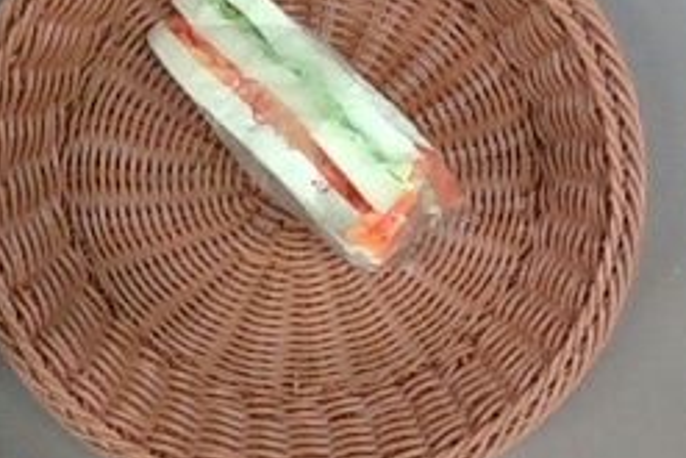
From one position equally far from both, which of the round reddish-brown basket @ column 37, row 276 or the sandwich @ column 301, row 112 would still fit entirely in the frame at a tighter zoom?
The sandwich
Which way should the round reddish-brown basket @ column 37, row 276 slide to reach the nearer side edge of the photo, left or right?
Left
